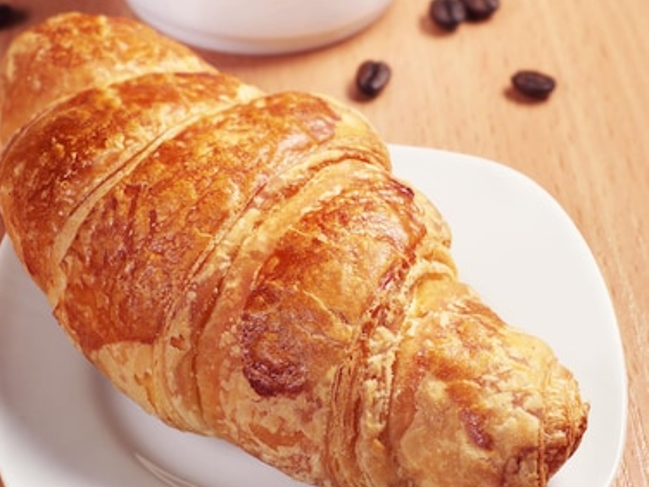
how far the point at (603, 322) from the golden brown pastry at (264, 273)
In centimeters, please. 8.4
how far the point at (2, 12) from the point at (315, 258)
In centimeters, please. 18.4
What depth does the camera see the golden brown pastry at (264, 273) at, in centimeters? 52.7
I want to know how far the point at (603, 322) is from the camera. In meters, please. 0.560
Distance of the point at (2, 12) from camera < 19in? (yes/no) no
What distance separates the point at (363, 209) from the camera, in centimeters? 53.6
